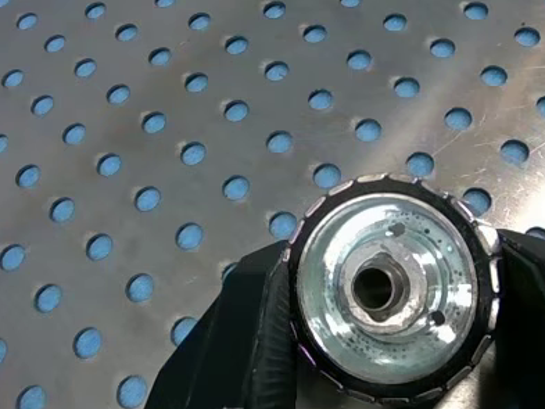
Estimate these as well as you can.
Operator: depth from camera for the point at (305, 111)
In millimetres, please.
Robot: roughly 138 millimetres
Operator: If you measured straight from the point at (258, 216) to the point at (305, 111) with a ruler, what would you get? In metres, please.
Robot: roughly 0.030 metres
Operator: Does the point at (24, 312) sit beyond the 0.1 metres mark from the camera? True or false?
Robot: true
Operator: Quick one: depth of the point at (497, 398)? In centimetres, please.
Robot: roughly 9.8 centimetres
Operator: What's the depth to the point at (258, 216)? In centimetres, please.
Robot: roughly 12.9 centimetres
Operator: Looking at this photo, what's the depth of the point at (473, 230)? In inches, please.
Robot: roughly 3.8 inches
